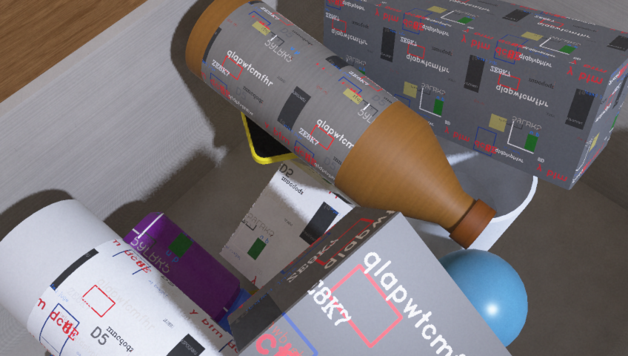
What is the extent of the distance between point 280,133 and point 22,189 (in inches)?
6.83

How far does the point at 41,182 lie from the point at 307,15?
27.8cm

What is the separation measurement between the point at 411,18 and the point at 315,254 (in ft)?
0.540

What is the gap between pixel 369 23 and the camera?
37.2 centimetres

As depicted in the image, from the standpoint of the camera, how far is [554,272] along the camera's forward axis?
50.1 centimetres

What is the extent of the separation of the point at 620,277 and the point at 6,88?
1547mm

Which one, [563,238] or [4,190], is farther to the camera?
[563,238]

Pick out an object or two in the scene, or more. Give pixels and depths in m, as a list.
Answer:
- bottle [331, 116]: 0.329 m

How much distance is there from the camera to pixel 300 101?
0.335 m

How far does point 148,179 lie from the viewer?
0.470 meters

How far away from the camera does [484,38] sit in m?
0.322

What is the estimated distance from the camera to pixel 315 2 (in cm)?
51.5

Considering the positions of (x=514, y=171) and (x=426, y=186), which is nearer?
(x=426, y=186)

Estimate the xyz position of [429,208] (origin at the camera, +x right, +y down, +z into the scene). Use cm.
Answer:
(6.9, 1.8, 33.1)

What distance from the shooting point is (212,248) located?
19.98 inches

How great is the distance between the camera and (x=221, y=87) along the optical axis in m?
0.364

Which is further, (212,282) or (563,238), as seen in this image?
(563,238)

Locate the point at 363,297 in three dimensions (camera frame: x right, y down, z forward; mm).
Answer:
(22, 54, 251)
